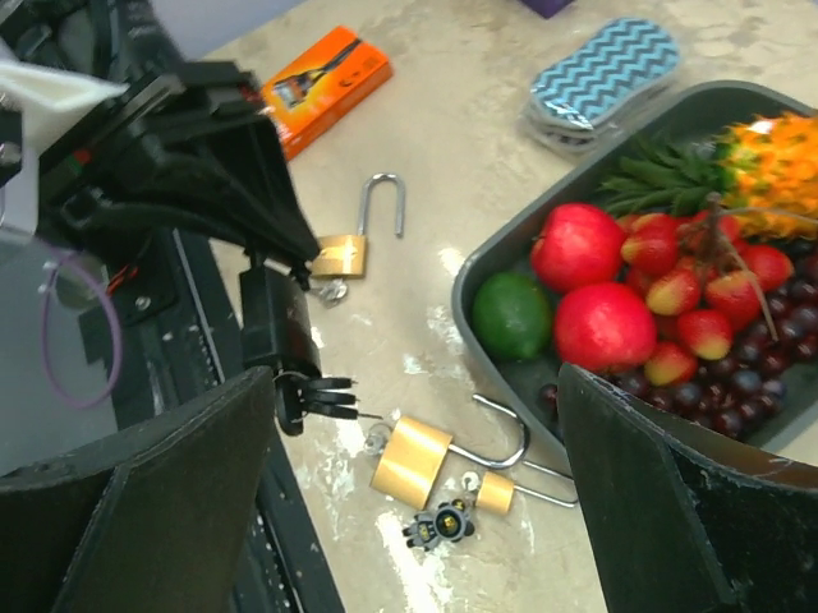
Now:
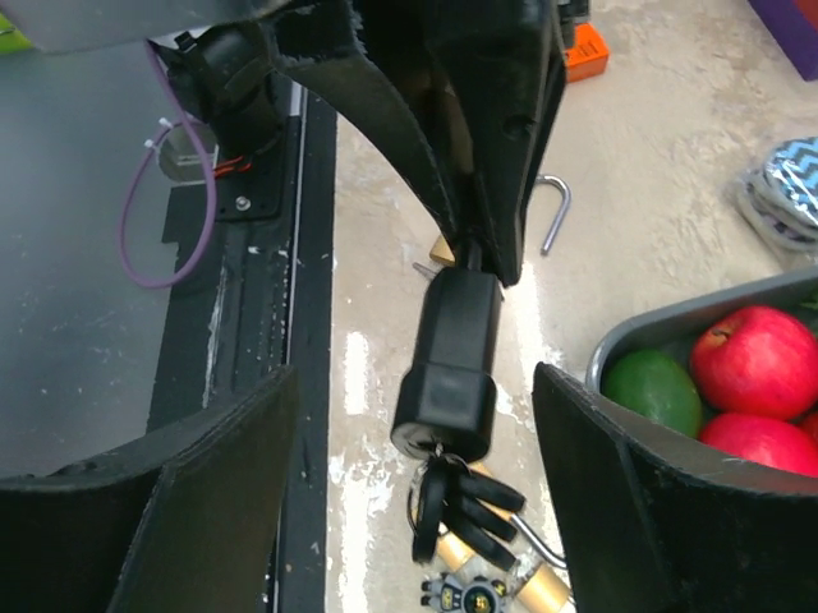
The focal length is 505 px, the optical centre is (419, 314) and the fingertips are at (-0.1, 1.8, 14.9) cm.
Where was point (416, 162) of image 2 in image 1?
[196, 224]
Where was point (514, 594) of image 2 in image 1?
[472, 504]
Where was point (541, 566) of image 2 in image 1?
[486, 474]
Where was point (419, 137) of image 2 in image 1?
[182, 214]
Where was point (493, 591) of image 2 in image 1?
[455, 509]
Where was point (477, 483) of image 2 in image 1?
[319, 382]
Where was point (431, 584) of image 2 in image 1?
[410, 529]
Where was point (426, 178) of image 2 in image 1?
[210, 229]
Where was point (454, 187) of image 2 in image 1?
[228, 225]
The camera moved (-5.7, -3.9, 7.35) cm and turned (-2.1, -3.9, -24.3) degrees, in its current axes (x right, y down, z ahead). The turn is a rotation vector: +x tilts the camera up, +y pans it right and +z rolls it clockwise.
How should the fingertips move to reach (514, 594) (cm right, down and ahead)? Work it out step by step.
In image 1: (472, 504)
Lens distortion: small
With the camera's turn undone = (472, 504) rotated by (2.1, 3.9, 24.3) degrees = (426, 496)
Disparity in y = 496 - 594 = -98 px
Pixels from centre = 496 - 314 = 182 px
Depth = (focal length * move down - pixels from centre * move ahead) / disparity = (505 * (-3.9) - 182 * 7.35) / (-98) = (-1969.5 - 1337.7) / (-98) = -3307.2 / (-98) = 33.7 cm
Right of the camera ≈ 6.5 cm
Down from the camera ≈ 18.9 cm
From the fingertips = (right, down, depth) - fingertips = (6.5, 18.9, 33.7) - (-0.1, 1.8, 14.9) = (6.6, 17.1, 18.8) cm
Between the fingers? no
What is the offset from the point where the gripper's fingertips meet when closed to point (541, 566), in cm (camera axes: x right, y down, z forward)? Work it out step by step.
In image 1: (486, 474)
Lens distortion: small
With the camera's turn undone = (486, 474) rotated by (2.1, 3.9, 24.3) degrees = (451, 476)
Disparity in x = 451 - 541 = -90 px
Pixels from centre = 451 - 419 = 32 px
Depth = (focal length * move right - pixels from centre * move ahead) / disparity = (505 * (-5.7) - 32 * 7.35) / (-90) = (-2878.5 - 235.2) / (-90) = -3113.7 / (-90) = 34.6 cm
Right of the camera ≈ 8.5 cm
Down from the camera ≈ 17.4 cm
From the fingertips = (right, down, depth) - fingertips = (8.5, 17.4, 34.6) - (-0.1, 1.8, 14.9) = (8.6, 15.6, 19.7) cm
Between the fingers? no
